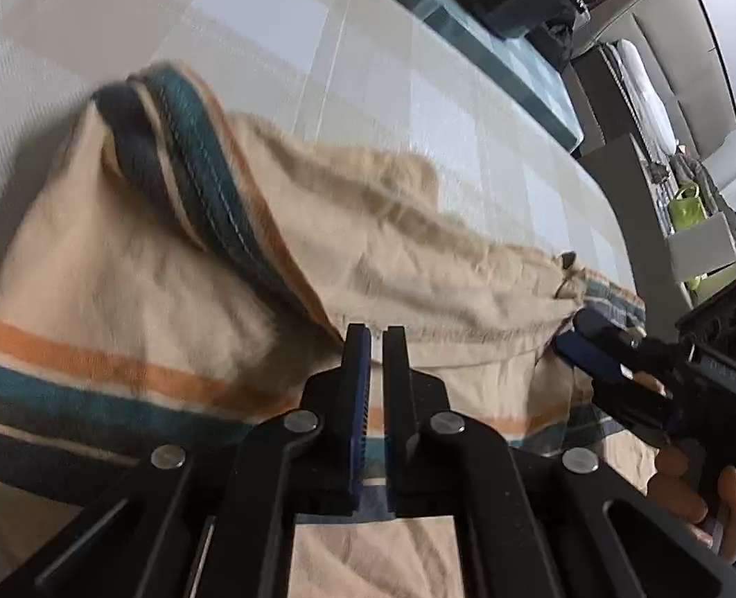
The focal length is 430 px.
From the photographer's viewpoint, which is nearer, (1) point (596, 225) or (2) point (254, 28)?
(2) point (254, 28)

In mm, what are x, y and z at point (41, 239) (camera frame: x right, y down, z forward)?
(-94, -13, 96)

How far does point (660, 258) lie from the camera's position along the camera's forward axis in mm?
693

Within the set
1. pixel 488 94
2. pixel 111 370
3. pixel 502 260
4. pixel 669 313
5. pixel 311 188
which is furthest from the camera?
pixel 669 313

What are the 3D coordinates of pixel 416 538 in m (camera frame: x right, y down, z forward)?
(0.020, 0.108, 0.169)

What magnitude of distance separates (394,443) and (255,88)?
0.622 ft

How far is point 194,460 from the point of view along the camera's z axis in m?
0.074

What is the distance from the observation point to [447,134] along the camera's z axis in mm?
315

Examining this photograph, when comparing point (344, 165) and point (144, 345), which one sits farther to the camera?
point (344, 165)

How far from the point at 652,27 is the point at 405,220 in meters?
3.029

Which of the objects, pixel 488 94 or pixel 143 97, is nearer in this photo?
pixel 143 97

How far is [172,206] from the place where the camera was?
0.123m

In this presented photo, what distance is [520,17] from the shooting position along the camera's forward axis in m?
0.764

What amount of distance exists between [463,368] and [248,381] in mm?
116

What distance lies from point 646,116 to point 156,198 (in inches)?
108.58

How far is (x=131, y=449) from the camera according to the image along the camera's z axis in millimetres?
109

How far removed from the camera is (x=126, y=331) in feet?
0.385

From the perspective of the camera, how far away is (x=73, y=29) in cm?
13.2

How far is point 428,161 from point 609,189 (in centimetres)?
82.1

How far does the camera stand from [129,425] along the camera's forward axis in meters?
0.111

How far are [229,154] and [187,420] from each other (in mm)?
86

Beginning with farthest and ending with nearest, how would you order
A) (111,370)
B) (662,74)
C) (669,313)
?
(662,74) > (669,313) > (111,370)

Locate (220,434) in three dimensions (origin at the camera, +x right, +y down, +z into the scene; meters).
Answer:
(-0.047, 0.045, 0.129)
